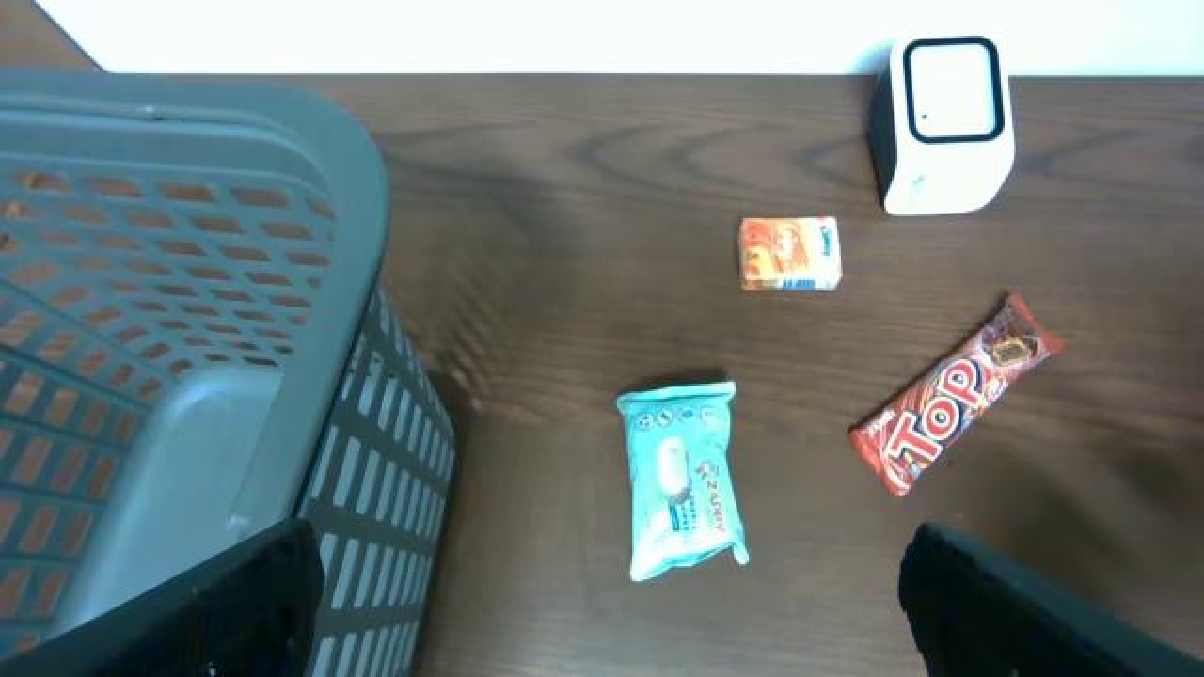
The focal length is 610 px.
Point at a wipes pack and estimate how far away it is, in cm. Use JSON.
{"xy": [687, 527], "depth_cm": 39.2}
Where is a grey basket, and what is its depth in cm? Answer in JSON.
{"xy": [219, 403], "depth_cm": 46.0}
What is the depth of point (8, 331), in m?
0.349
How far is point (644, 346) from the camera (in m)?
0.480
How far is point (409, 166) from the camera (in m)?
0.567
